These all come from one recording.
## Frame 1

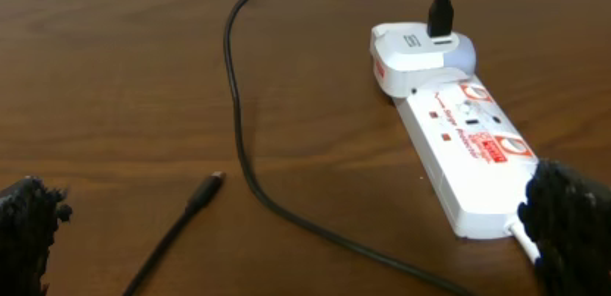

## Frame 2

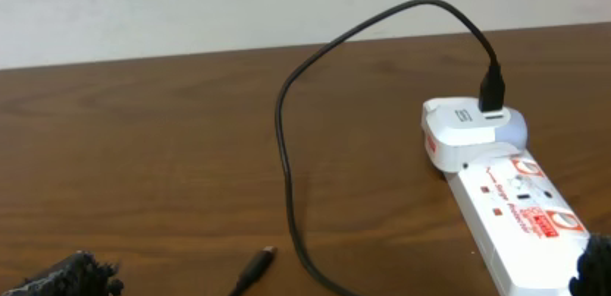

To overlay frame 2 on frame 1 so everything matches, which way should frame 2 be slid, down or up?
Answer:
up
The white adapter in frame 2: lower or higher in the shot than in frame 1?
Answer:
lower
